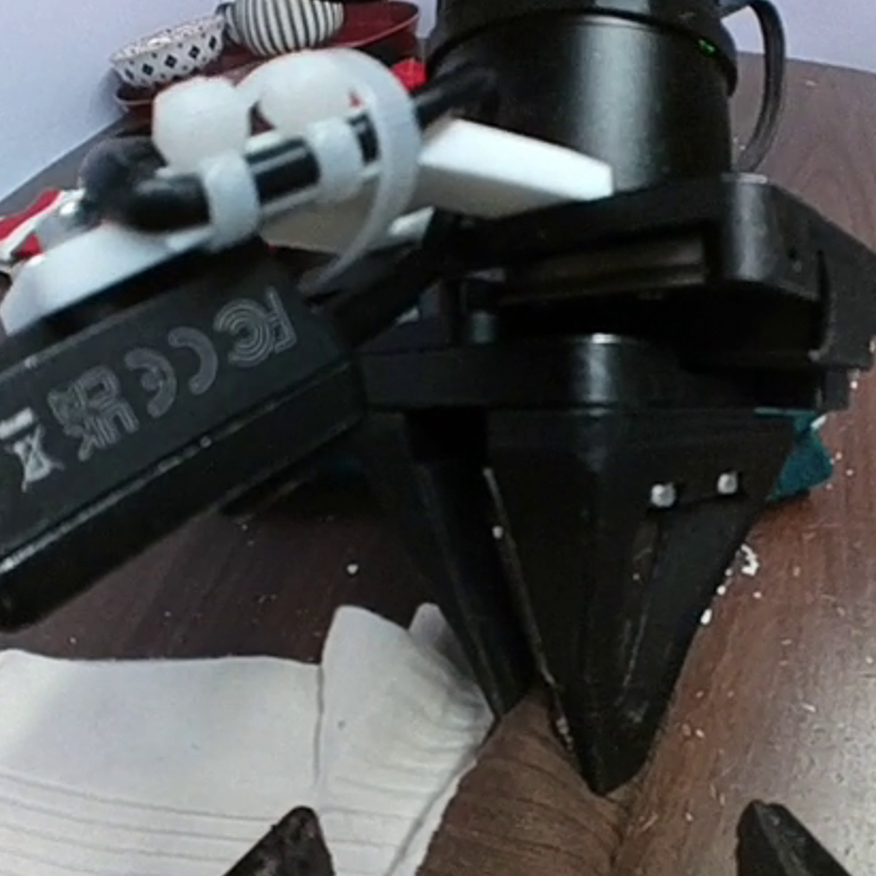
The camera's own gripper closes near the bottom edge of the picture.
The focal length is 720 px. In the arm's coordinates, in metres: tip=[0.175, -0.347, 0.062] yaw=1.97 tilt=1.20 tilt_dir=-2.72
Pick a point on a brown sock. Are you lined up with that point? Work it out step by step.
Brown sock: pixel (508, 862)
Spot straight below the gripper: (540, 866)
Gap right in the picture ≈ -0.005 m
Gap up in the picture ≈ 0.001 m
Picture right, in the arm's axes = (cos(yaw), sin(yaw)) = (cos(1.97), sin(1.97)) = (-0.389, 0.921)
Picture up, in the arm's axes = (-sin(yaw), cos(yaw)) = (-0.921, -0.389)
Move = gap right × picture right + gap up × picture up = -0.005 × (-0.389, 0.921) + 0.001 × (-0.921, -0.389) = (0.001, -0.005) m
Goal = tip + move = (0.175, -0.347) + (0.001, -0.005) = (0.176, -0.352) m
Length of the move = √(0.001² + (-0.005)²) = 0.005 m
Lined up (within 0.02 m)? 0.005 < 0.02, so yes
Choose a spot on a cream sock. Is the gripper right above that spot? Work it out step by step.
Cream sock: pixel (146, 776)
Spot straight below the gripper: (540, 866)
Gap right in the picture ≈ -0.102 m
Gap up in the picture ≈ 0.023 m
Picture right, in the arm's axes = (cos(yaw), sin(yaw)) = (cos(1.97), sin(1.97)) = (-0.389, 0.921)
Picture up, in the arm's axes = (-sin(yaw), cos(yaw)) = (-0.921, -0.389)
Move = gap right × picture right + gap up × picture up = -0.102 × (-0.389, 0.921) + 0.023 × (-0.921, -0.389) = (0.018, -0.103) m
Goal = tip + move = (0.175, -0.347) + (0.018, -0.103) = (0.193, -0.450) m
Length of the move = √(0.018² + (-0.103)²) = 0.105 m
Lined up (within 0.02 m)? 0.105 ≥ 0.02, so no
